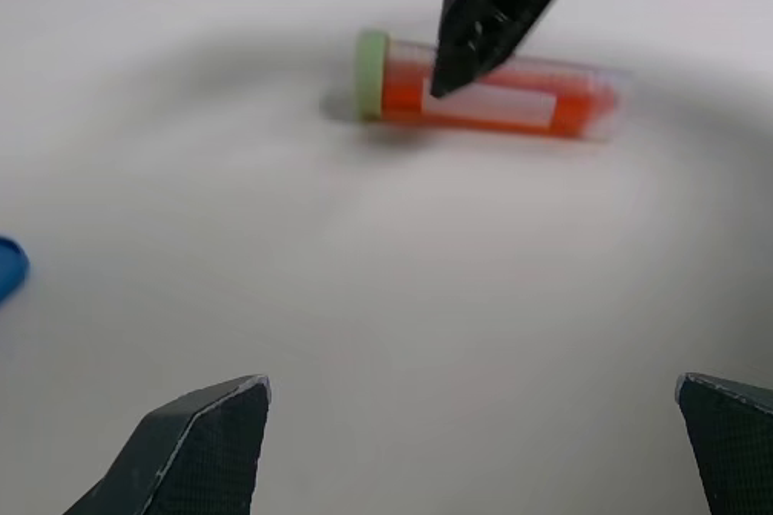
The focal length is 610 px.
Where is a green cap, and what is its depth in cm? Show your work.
Location: (371, 45)
Endpoints: (364, 118), (373, 32)
Size in pixels = sqrt((373 - 364)^2 + (118 - 32)^2) = 86 px
True size ≈ 3.5 cm
Distance from the camera = focal length * true size / size in pixels = 610 * 3.5 / 86 = 24.8 cm
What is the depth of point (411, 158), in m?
0.241
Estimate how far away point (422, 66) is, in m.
0.245
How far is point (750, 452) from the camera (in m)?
0.080
